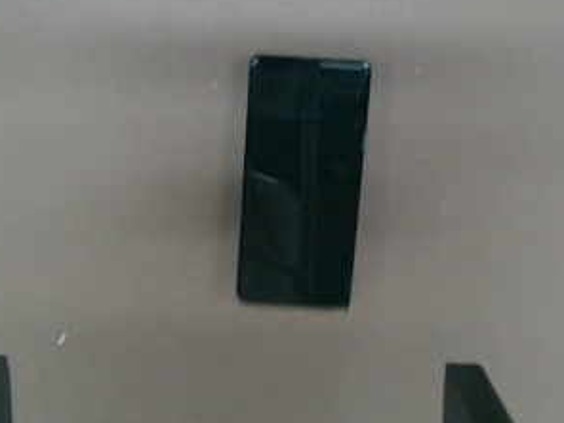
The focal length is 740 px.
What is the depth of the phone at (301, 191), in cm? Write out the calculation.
Physical span ≈ 15.9 cm
Edge pixels: (294, 305), (311, 57)
Apparent span = √((311 - 294)² + (305 - 57)²) = 249 px
Depth = focal length · physical span / apparent span = 740 · 15.9 / 249 = 47.3 cm
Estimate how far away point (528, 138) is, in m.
0.45
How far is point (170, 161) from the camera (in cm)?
45.1
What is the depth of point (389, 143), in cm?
45.1
